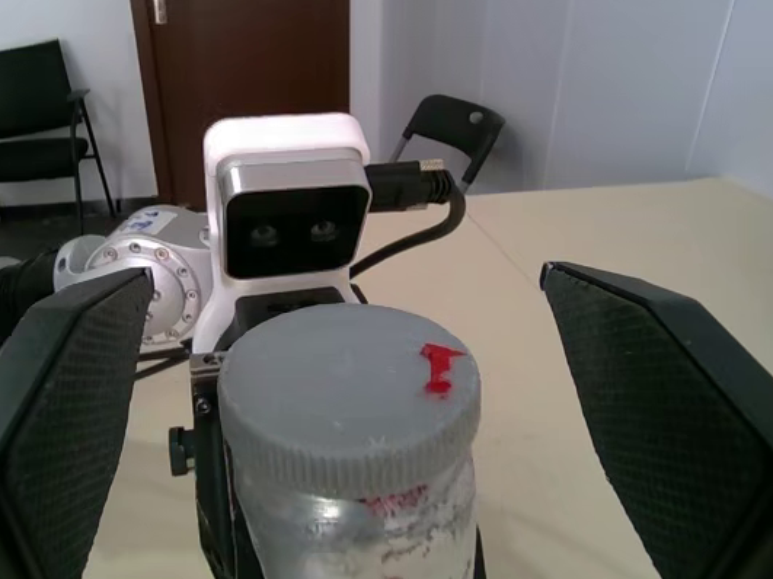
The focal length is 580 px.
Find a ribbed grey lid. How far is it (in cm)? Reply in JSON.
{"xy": [329, 409], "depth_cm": 8.5}
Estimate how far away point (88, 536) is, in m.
0.075
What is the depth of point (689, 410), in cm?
6.6
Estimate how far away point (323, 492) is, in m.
0.080
